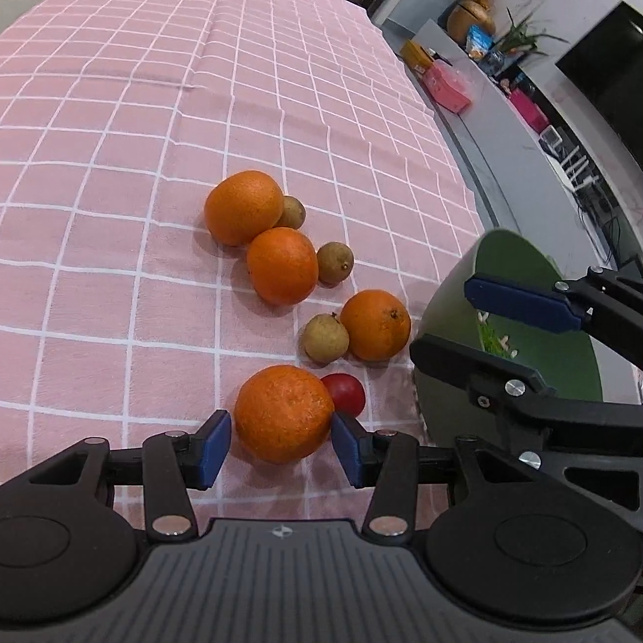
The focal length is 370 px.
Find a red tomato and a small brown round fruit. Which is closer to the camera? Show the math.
Red tomato: at (346, 391), depth ≈ 19.0 cm
Small brown round fruit: at (335, 257), depth ≈ 22.3 cm
Comparison: 19.0 < 22.3
Closer: red tomato
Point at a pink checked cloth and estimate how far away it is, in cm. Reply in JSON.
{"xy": [61, 296], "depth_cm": 16.7}
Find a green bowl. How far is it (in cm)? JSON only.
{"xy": [564, 358], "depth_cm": 25.4}
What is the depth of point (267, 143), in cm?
27.2
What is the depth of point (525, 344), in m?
0.285
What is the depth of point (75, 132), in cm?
20.4
